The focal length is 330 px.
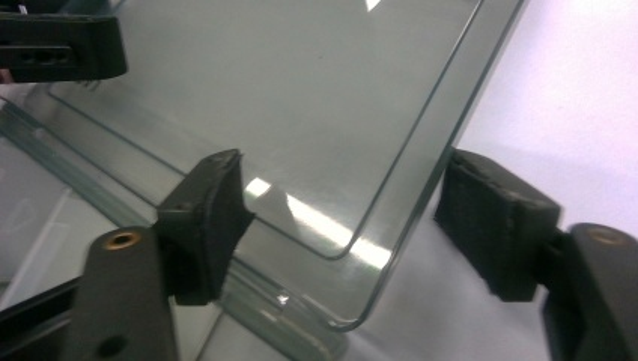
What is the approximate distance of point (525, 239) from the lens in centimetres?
6.7

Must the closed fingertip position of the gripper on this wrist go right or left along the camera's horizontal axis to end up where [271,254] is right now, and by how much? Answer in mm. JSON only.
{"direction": "left", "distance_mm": 26}

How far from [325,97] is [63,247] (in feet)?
0.482

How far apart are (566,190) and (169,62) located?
0.587ft

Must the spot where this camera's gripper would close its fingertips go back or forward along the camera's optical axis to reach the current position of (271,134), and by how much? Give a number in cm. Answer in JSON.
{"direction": "forward", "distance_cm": 2.3}

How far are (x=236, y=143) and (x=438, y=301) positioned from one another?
9.8 cm

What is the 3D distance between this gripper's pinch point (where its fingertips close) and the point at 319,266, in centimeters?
2.5

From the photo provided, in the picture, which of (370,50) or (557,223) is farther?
(370,50)

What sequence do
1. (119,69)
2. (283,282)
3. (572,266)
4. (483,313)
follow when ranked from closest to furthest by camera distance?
(572,266), (483,313), (283,282), (119,69)

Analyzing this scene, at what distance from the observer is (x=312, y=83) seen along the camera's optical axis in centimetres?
13.5

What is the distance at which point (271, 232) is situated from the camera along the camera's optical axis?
4.87 inches

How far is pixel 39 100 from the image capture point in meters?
0.189

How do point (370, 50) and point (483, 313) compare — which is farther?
point (370, 50)

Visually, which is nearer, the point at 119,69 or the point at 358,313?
the point at 358,313

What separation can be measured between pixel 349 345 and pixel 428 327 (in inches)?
1.02

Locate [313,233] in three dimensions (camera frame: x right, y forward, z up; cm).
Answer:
(-0.2, 11.8, -1.9)

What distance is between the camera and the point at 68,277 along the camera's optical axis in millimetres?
154

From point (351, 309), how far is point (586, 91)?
10.1 centimetres

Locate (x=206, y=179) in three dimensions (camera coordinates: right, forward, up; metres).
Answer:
(-0.028, 0.083, 0.000)

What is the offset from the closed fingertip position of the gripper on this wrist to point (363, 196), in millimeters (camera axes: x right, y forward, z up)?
(7, 4, 1)

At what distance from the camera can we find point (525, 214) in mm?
65

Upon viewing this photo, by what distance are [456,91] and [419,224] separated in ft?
0.160

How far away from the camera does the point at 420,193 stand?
109 millimetres

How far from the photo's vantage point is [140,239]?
0.225 ft

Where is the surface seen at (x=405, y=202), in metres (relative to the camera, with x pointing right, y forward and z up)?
(0.030, 0.111, -0.007)

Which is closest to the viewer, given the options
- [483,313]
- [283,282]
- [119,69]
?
[483,313]

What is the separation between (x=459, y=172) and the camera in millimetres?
85
